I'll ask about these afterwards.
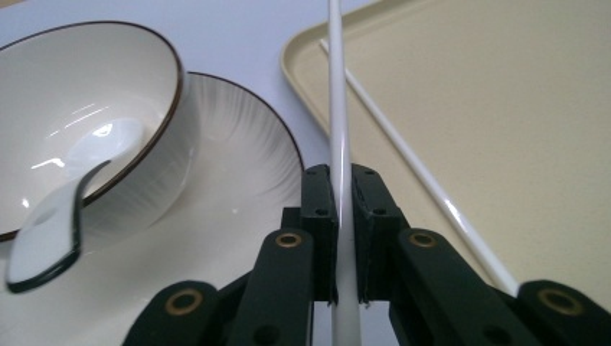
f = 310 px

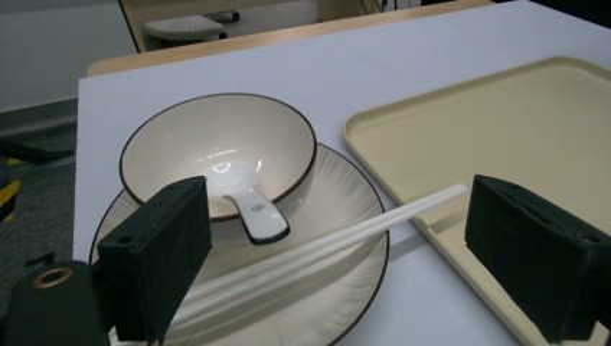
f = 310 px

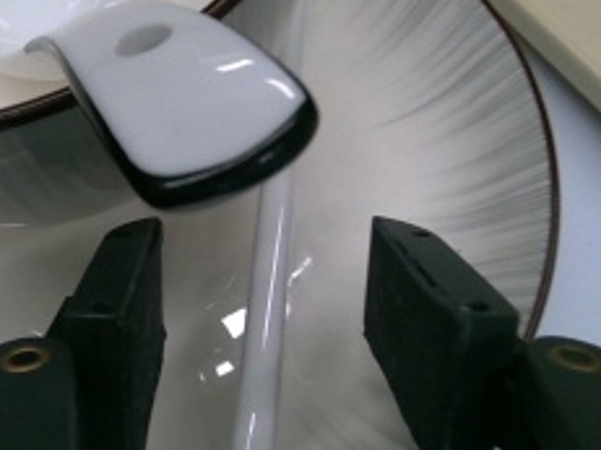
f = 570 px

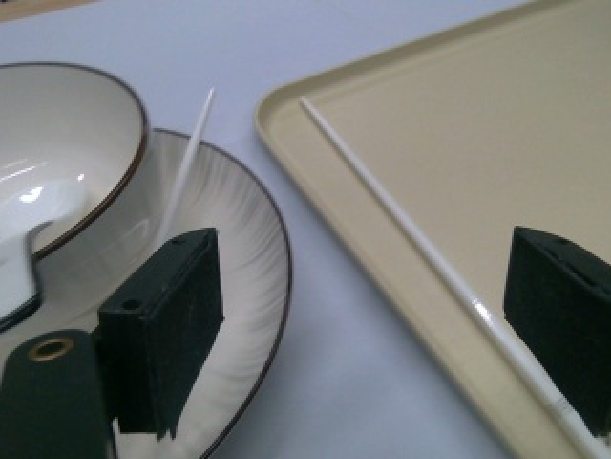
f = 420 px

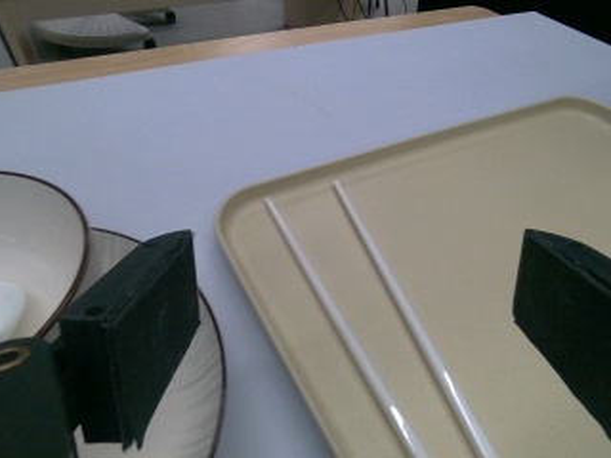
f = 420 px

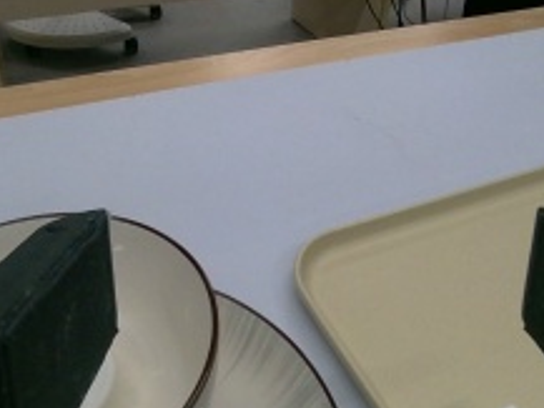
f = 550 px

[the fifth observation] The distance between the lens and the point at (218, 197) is 10.8 inches.
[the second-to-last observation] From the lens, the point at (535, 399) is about 7.5 inches away.
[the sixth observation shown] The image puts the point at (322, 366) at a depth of 9.6 inches.
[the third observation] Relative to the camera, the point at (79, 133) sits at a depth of 2.7 inches.
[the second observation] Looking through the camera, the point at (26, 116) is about 48.1 inches away.
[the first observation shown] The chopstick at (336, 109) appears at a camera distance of 4.7 inches.
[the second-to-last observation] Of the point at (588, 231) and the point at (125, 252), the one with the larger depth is the point at (588, 231).
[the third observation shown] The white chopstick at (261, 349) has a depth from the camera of 4.7 inches.
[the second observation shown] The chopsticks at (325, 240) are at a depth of 8.5 inches.
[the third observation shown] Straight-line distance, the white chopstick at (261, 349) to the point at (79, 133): 2.6 inches.
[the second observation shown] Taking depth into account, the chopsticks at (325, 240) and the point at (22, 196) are 48.9 inches apart.
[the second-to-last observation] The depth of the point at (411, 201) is 11.2 inches.
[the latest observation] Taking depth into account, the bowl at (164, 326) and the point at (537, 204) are 10.0 inches apart.
